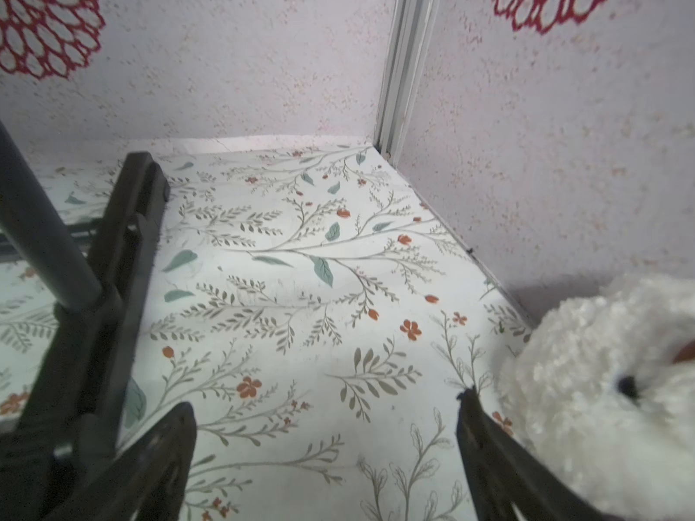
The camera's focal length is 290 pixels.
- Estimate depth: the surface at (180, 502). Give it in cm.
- 8.5 centimeters, roughly.
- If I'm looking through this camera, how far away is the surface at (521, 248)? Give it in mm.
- I'd say 310 millimeters.
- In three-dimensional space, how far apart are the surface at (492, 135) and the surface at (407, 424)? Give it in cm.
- Somewhere around 28.4 centimeters.
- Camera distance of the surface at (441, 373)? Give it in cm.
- Around 21.8 centimeters.
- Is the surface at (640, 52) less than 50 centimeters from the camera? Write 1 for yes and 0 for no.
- 1
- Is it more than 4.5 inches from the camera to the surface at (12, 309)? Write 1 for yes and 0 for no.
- 1
